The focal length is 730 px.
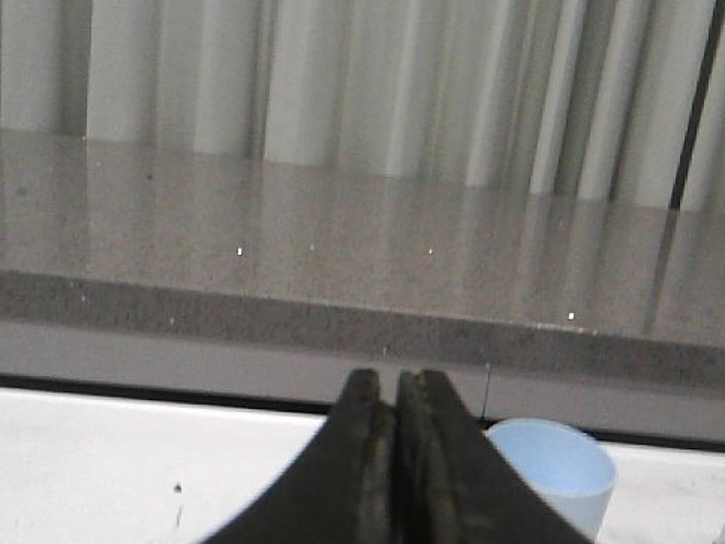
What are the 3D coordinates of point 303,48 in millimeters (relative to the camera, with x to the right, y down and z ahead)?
(-88, -334, 1102)

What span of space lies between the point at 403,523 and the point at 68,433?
1.618ft

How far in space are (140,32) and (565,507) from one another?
37.99 inches

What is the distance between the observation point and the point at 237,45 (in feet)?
3.664

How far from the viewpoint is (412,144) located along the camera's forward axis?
3.828ft

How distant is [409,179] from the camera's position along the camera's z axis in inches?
45.96

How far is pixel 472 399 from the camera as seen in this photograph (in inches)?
23.78

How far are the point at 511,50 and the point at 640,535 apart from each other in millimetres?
807

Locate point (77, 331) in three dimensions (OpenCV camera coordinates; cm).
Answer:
(-22.2, 4.6, 59.2)

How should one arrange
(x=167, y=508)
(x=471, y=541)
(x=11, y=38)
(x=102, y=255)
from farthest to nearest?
(x=11, y=38), (x=102, y=255), (x=167, y=508), (x=471, y=541)

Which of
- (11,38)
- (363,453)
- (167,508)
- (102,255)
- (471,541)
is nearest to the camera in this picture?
(471,541)

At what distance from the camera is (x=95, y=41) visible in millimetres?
1096

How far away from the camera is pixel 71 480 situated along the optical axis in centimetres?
49.2

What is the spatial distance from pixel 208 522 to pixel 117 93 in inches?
32.67

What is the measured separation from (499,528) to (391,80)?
1104 mm

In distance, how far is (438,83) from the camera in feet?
3.801

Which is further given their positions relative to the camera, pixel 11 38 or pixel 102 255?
pixel 11 38

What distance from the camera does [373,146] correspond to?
3.860 ft

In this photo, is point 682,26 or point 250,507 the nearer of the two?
point 250,507

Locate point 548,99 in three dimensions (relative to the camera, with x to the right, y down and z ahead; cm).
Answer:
(29.3, -27.1, 113.5)

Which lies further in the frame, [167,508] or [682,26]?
[682,26]

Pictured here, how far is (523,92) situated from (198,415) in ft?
2.598

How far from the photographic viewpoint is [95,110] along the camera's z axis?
1129 millimetres
